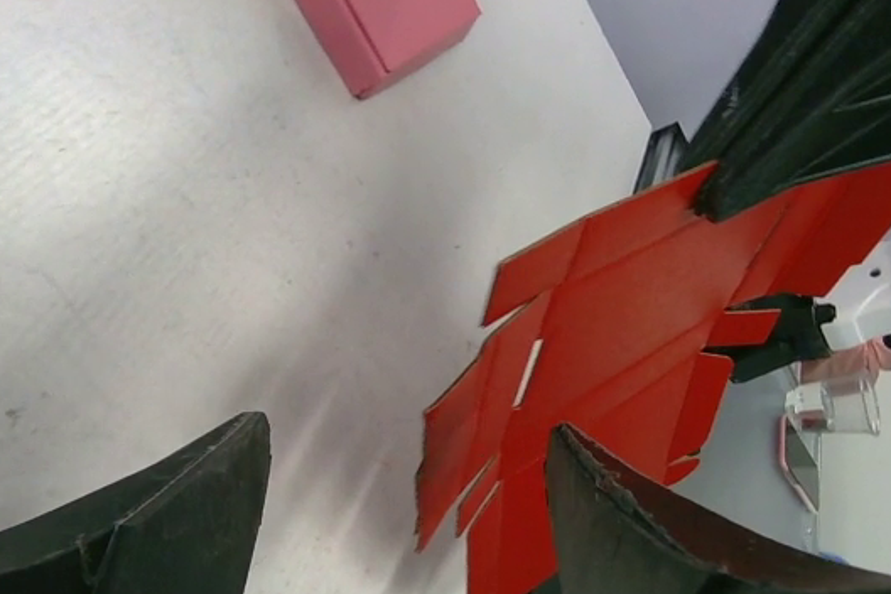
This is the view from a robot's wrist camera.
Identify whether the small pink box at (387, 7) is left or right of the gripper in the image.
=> left
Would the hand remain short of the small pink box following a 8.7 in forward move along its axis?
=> yes
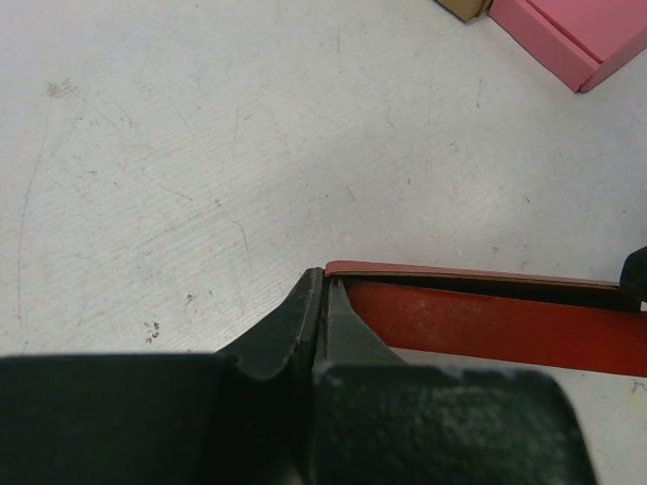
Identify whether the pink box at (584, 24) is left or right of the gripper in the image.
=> right
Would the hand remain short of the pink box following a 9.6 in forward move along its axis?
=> no
